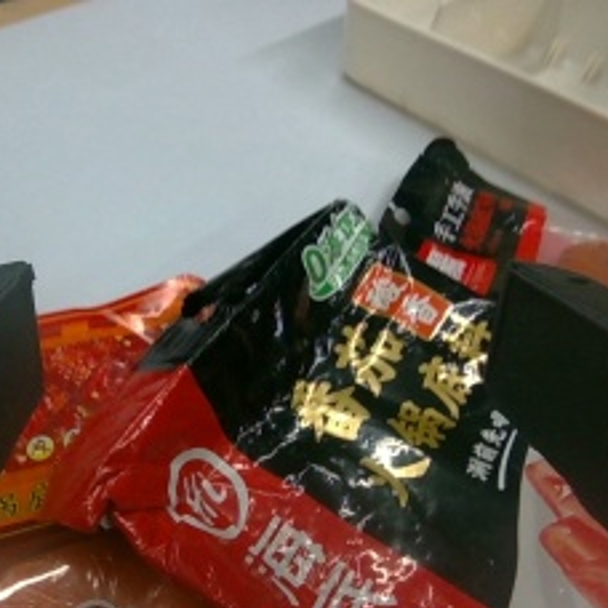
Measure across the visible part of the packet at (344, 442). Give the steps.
Physical size: about 11.3 cm
Opposite edges: (161, 337), (517, 542)
Size in pixels = sqrt((517 - 161)^2 + (542 - 337)^2) = 411 px
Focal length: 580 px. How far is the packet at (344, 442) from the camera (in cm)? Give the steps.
Depth = focal length * physical size / size in pixels = 580 * 11.3 / 411 = 15.9 cm
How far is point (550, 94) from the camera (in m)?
0.26
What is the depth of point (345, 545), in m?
0.15
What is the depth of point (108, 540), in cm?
16.1
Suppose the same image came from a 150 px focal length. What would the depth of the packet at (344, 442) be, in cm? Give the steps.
Depth = focal length * physical size / size in pixels = 150 * 11.3 / 411 = 4.1 cm
